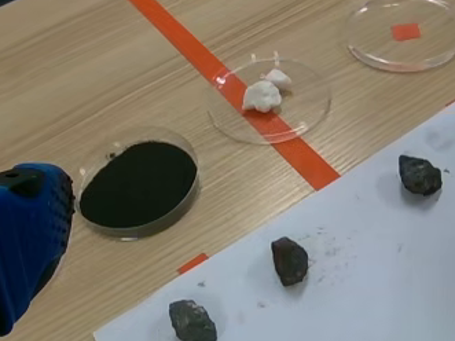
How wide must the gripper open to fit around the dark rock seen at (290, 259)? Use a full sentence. To grasp the dark rock seen at (290, 259), the gripper must open about 1.9 cm.
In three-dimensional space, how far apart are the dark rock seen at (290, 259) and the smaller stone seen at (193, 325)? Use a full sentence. The distance of the dark rock seen at (290, 259) from the smaller stone seen at (193, 325) is about 6.4 cm.
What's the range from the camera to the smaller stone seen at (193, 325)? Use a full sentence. As far as I can tell, the smaller stone seen at (193, 325) is 28.3 cm from the camera.
